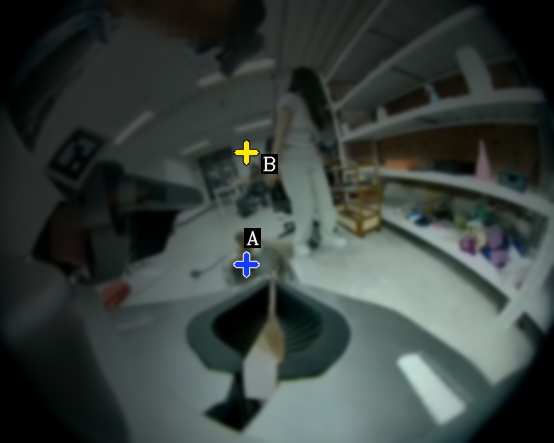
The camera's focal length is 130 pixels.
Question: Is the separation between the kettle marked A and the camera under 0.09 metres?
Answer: no

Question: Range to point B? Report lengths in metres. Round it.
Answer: 4.7 metres

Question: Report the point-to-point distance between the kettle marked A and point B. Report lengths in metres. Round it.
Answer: 5.3 metres

